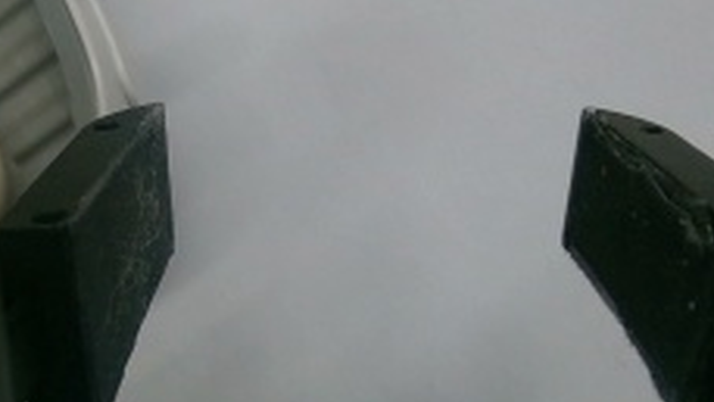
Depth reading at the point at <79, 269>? 3.0 inches.
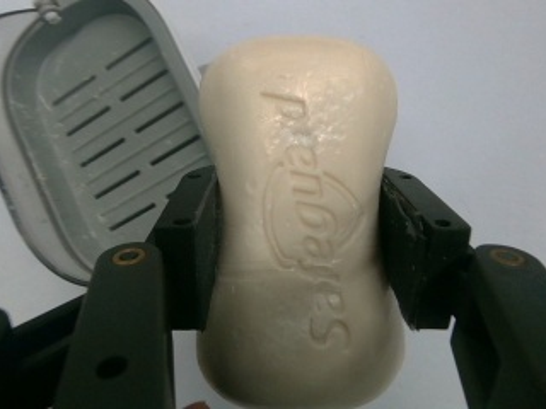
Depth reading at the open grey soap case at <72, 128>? 6.6 inches.
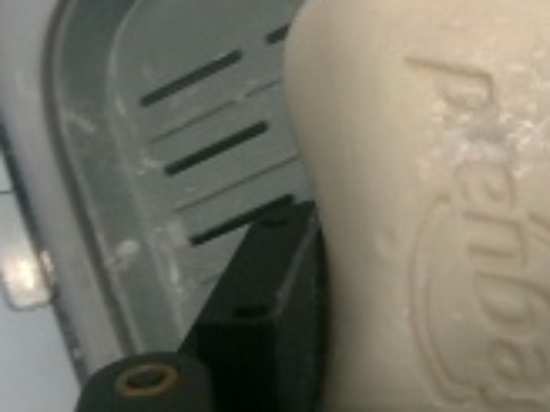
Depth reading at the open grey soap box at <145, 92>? 6.6 inches.
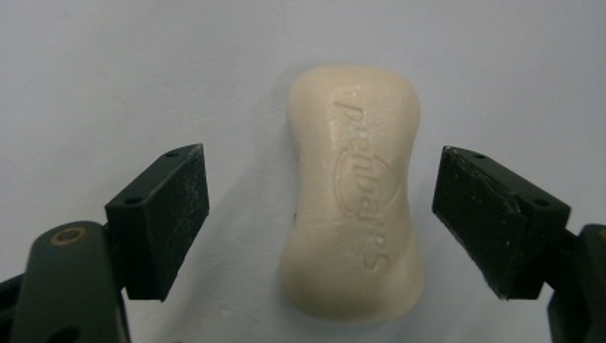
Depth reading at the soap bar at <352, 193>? 4.1 inches.
